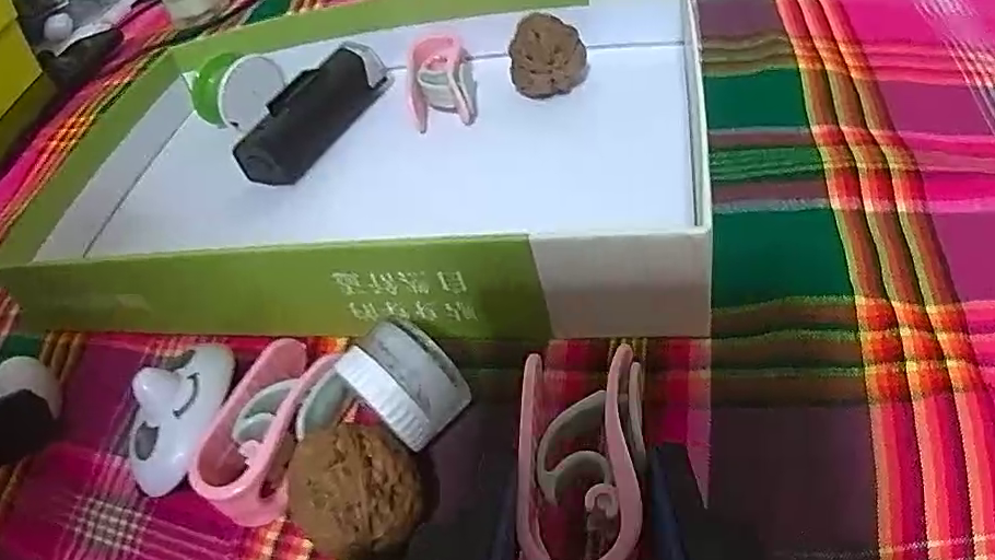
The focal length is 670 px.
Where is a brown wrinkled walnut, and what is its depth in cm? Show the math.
Location: (548, 56)
Opposite edges: (508, 55), (586, 55)
Apparent span = 586 - 508 = 78 px
Physical span ≈ 2.7 cm
Depth = focal length × physical span / apparent span = 670 × 2.7 / 78 = 23.2 cm
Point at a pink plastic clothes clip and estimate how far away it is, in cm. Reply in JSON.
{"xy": [439, 66], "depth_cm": 23.9}
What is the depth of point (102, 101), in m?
0.330
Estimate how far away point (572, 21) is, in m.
0.245
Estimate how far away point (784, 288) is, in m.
0.165
